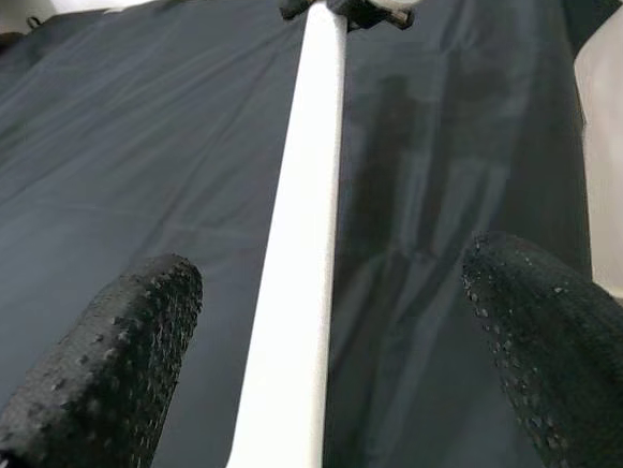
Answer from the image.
depth of the surface at (506, 163)	29.2 cm.
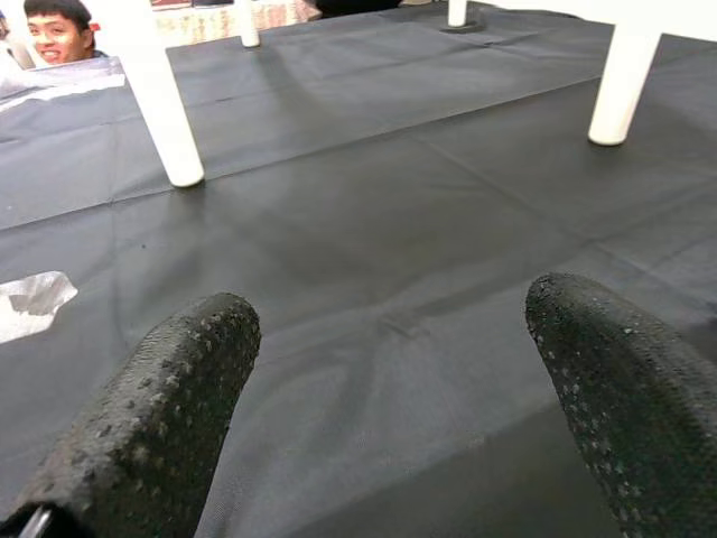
depth of the surface at (606, 475)	7.4 cm.
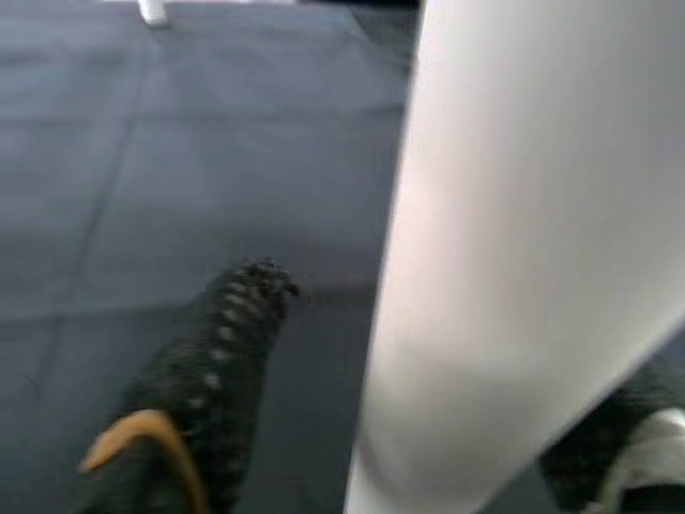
depth of the surface at (65, 303)	18.8 cm.
